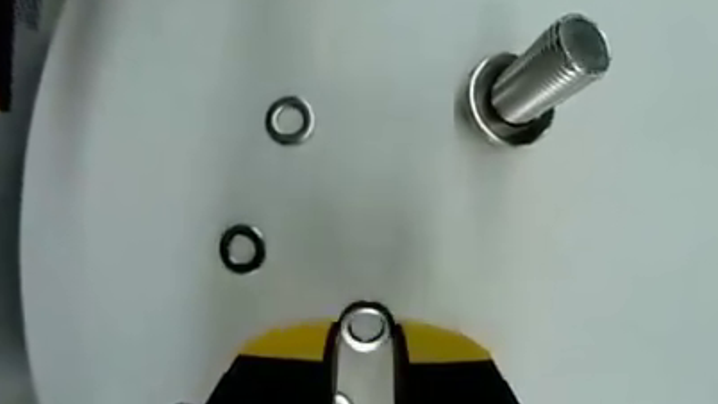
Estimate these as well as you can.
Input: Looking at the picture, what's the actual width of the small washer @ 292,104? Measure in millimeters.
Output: 20 mm
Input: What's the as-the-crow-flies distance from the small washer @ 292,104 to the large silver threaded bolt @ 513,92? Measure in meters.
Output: 0.084 m
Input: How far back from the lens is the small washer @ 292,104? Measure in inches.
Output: 5.9 in
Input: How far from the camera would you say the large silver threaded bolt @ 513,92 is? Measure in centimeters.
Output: 11.4 cm
